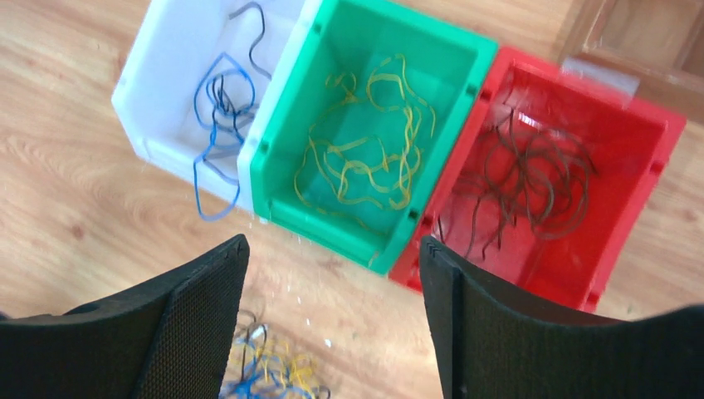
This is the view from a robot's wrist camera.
**How much farther forward along the gripper's axis is the green plastic bin at 365,31 than the fingertips? Measure in cm.**
18.8 cm

**how far sideways is the white plastic bin at 189,31 from the tool tip
Measure in cm.**
left: 13.0 cm

**how much distance between gripper fingers and the red plastic bin at 627,130
Measure in cm.**
21.4 cm

